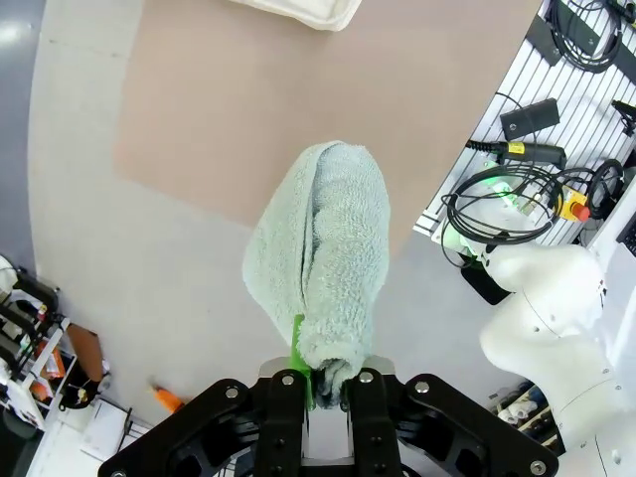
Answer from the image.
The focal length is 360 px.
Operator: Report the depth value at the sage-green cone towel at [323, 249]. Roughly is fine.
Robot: About 0.16 m from the camera.
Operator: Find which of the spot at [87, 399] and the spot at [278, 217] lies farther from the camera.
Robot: The more distant is the spot at [87, 399].
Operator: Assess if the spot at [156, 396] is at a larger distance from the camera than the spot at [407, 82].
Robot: yes
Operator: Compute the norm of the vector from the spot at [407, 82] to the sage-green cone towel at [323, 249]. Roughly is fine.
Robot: Just about 0.47 m.
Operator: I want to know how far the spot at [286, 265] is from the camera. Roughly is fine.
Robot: 0.17 m from the camera.
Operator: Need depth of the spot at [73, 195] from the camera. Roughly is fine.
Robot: Roughly 1.63 m.
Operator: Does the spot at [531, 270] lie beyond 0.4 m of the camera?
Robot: yes
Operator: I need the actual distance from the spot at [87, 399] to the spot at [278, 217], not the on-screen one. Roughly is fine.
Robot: Estimated: 3.26 m.
